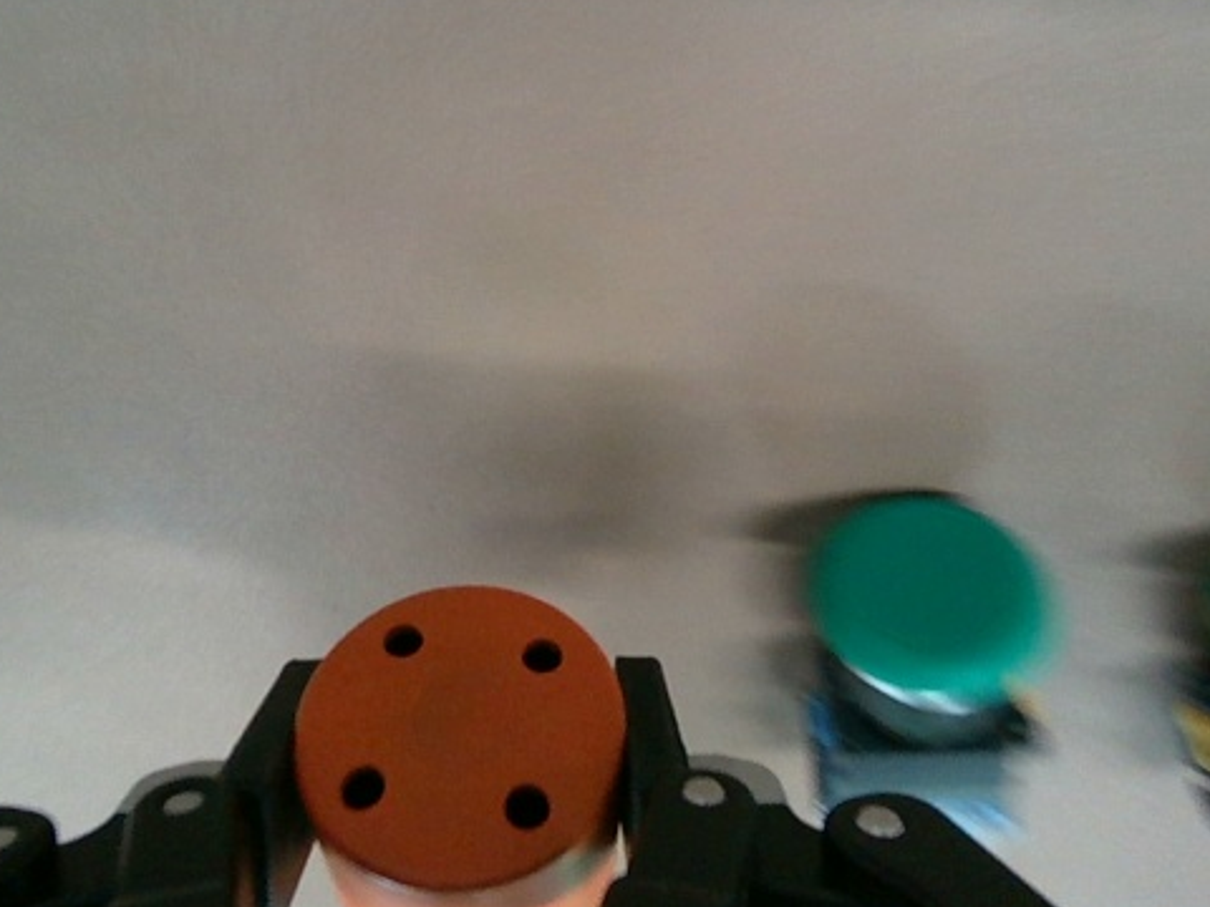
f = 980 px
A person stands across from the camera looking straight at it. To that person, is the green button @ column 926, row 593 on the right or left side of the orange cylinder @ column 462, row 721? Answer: left
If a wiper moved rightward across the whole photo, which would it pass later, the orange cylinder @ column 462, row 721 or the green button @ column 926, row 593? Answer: the green button
